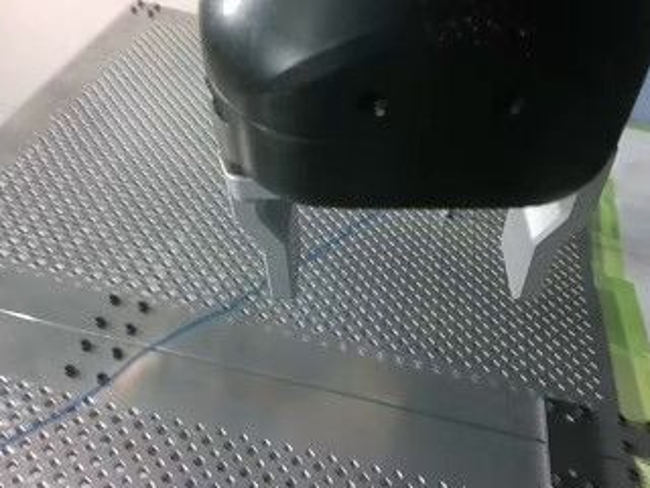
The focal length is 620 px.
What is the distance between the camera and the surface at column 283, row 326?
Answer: Approximately 64.5 centimetres
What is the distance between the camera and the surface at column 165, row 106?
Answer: Approximately 91.6 centimetres
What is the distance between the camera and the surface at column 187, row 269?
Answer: Approximately 68.7 centimetres
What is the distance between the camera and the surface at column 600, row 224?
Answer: Approximately 85.4 centimetres
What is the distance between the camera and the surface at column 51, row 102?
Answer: Approximately 88.0 centimetres
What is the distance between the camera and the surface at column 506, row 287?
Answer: Approximately 72.9 centimetres
